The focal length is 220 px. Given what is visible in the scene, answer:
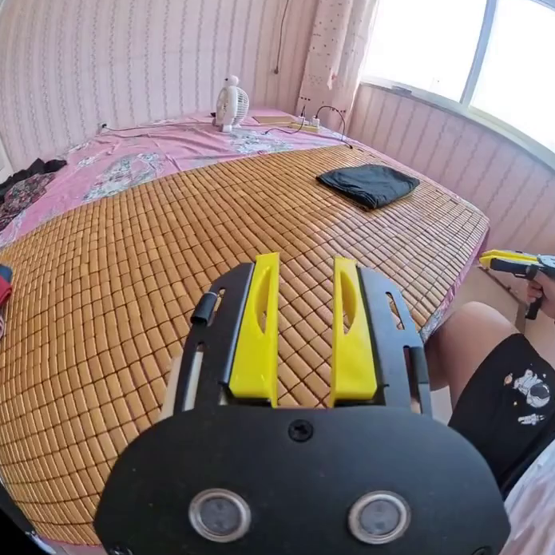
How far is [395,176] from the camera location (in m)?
0.878

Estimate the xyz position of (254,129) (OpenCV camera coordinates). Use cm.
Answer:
(-17.3, -92.1, 123.1)

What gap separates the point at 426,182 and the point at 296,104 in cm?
181.2

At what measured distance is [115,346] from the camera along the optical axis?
1.173 ft

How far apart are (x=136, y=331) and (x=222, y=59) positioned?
85.95 inches

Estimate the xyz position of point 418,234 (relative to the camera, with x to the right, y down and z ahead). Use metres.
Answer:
(0.456, -0.135, 0.630)

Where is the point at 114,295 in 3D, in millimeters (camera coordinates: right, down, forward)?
(-361, 46, 431)

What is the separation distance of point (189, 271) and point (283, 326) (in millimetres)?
242

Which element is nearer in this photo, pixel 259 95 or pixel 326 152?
pixel 326 152

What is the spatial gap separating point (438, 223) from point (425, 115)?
1.290 meters

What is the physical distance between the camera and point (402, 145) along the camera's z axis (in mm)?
1487

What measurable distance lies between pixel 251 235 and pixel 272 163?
1.612ft

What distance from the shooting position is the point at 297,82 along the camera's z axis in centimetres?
177.9

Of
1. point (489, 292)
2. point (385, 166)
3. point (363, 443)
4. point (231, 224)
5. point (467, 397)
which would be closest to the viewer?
point (363, 443)

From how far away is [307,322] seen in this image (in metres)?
0.426

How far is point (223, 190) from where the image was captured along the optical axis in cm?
72.0

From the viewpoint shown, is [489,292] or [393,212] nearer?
[393,212]

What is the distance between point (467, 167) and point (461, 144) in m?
0.178

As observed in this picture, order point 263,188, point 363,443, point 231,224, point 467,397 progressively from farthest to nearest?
point 263,188
point 231,224
point 467,397
point 363,443

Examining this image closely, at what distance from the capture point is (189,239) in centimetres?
55.7

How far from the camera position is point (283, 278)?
19.49 inches

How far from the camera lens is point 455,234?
0.654 m

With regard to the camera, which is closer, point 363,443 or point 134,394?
point 363,443
